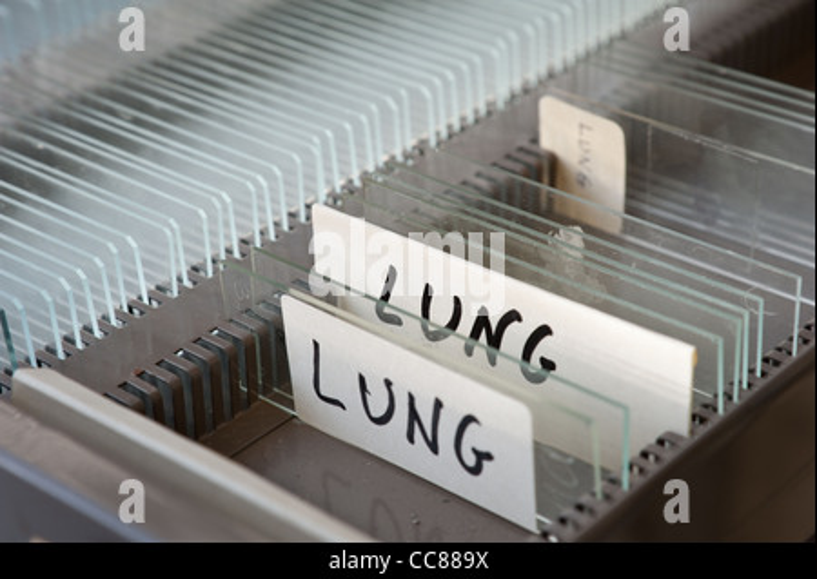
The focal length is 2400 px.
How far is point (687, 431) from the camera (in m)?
0.36
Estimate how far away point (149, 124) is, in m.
0.45
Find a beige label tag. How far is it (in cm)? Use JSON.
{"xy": [585, 160], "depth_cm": 44.6}
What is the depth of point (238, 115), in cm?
45.8
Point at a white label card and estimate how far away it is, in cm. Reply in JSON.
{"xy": [516, 336], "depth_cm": 37.9}
